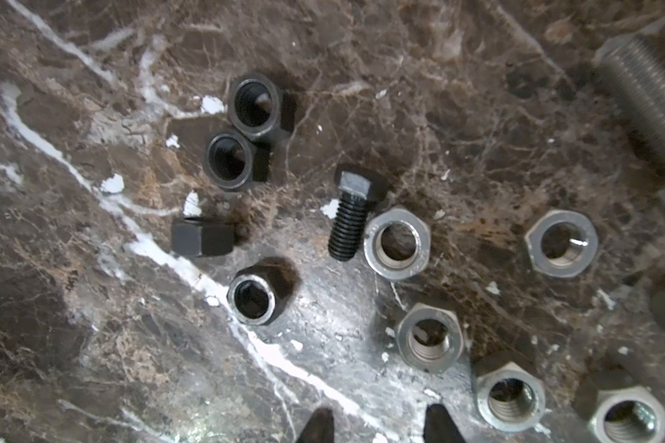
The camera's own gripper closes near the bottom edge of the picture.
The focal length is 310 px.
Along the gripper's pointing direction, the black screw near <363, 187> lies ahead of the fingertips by 3.8 centimetres.
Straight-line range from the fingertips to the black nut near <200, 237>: 8.6 centimetres.
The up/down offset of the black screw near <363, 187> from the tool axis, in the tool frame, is 5.8 centimetres up.
